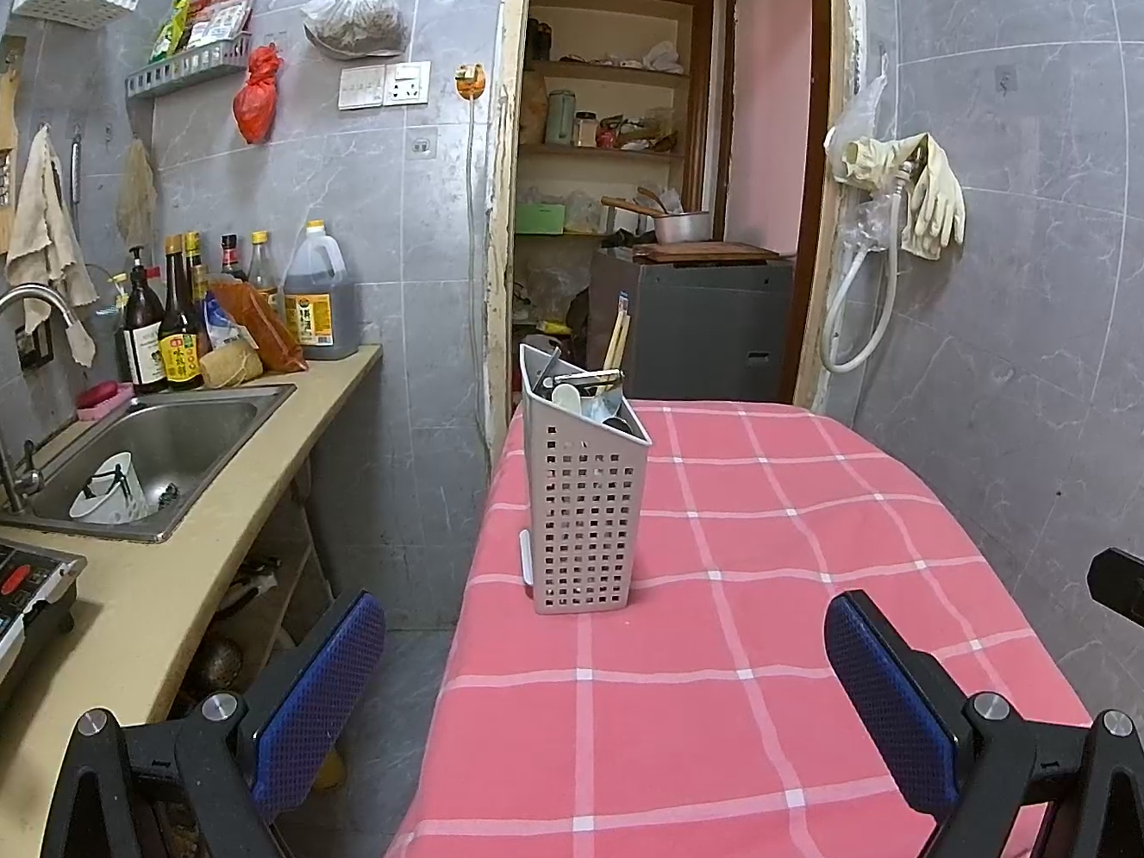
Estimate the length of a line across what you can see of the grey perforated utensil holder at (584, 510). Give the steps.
Physical size ~ 7.1 cm
Edge pixels: (529, 479), (644, 474)
Size in the image = sqrt((644 - 529)**2 + (479 - 474)**2) = 115 px
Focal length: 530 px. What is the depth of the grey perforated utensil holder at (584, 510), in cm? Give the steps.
Distance = focal length * physical size / size in the image = 530 * 7.1 / 115 = 32.7 cm
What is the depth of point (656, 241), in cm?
177.1
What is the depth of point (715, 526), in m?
0.479
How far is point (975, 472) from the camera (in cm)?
80.0
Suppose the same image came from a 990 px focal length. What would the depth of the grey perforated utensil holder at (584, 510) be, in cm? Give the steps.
Distance = focal length * physical size / size in the image = 990 * 7.1 / 115 = 61.1 cm
